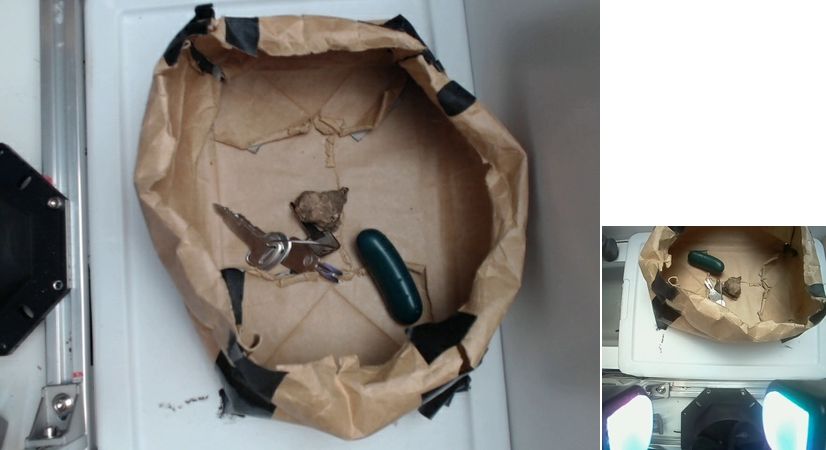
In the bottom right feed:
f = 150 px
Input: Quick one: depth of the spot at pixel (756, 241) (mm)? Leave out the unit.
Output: 303
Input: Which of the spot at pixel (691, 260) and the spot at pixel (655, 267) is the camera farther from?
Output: spot at pixel (691, 260)
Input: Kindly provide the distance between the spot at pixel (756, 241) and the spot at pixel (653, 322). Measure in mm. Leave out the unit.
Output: 261
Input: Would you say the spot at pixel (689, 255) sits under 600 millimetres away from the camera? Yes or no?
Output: yes
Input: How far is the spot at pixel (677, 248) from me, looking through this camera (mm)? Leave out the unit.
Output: 302
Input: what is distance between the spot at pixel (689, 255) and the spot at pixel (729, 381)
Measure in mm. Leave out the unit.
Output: 258
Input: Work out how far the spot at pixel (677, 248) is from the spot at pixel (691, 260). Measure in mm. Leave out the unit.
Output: 44
